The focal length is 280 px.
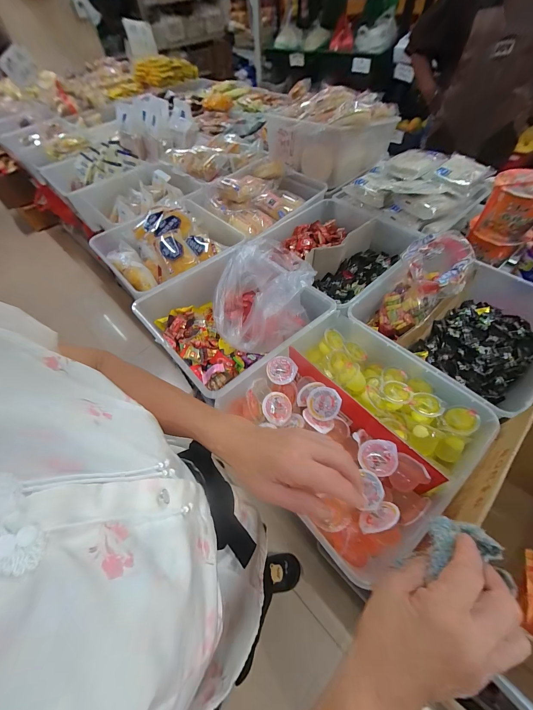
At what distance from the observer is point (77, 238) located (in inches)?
81.52

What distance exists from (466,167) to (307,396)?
2.226 ft

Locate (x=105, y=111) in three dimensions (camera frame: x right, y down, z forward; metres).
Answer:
(-0.708, -1.071, 1.209)

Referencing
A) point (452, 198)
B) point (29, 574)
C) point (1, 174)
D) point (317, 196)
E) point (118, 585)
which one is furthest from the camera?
point (1, 174)

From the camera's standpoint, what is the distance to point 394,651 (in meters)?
0.204

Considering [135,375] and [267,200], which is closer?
[135,375]

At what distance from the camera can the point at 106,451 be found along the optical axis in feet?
0.740

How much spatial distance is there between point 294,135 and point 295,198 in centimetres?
16.1

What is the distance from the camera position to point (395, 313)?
558mm

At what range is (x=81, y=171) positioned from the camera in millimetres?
978

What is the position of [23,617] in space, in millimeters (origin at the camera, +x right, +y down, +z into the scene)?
(-121, 130, 136)

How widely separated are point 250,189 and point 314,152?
0.198m

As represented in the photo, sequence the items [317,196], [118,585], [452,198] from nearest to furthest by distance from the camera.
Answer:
[118,585]
[452,198]
[317,196]

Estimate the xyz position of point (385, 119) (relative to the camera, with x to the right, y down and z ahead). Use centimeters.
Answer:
(28.9, -57.0, 66.5)

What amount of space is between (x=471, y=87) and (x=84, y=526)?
145.9 centimetres

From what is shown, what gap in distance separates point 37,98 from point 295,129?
140.3cm

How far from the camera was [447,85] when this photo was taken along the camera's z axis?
3.270 feet

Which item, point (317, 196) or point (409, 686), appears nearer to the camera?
point (409, 686)

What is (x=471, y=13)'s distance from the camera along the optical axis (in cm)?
100.1

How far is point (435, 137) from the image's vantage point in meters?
1.134

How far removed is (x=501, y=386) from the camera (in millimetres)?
484

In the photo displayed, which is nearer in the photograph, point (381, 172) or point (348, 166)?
point (381, 172)

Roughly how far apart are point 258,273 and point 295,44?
6.588 ft
